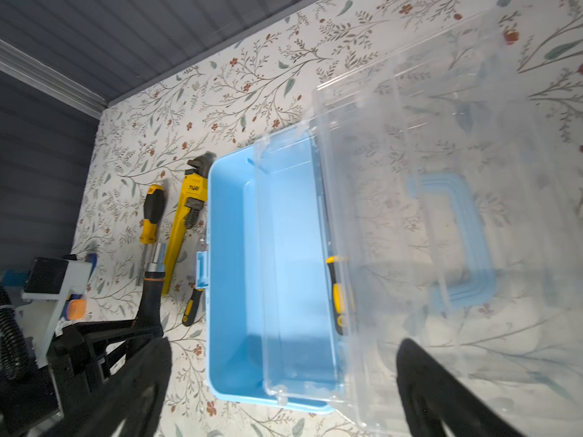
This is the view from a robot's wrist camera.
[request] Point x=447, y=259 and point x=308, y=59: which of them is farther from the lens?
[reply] point x=308, y=59
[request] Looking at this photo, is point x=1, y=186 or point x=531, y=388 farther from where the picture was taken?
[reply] point x=1, y=186
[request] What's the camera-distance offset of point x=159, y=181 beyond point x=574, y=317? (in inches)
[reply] 11.5 in
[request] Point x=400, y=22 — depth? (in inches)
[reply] 12.8 in
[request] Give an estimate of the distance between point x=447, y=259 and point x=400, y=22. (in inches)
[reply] 11.5 in
